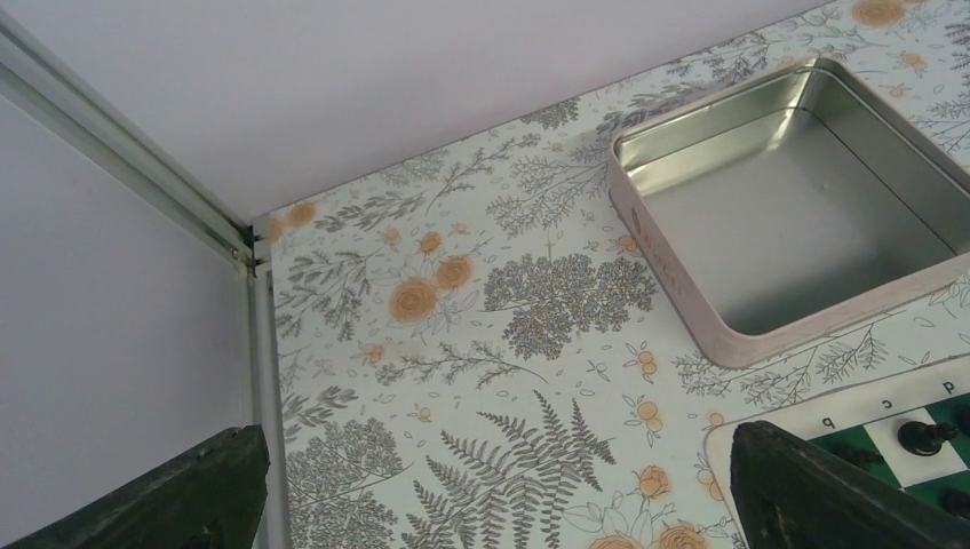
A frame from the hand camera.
How far away from the viewer does the board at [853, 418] sit? Measure in inches.
Answer: 11.8
Quick one: is the board leftward of the tool tip? (yes/no)
Answer: No
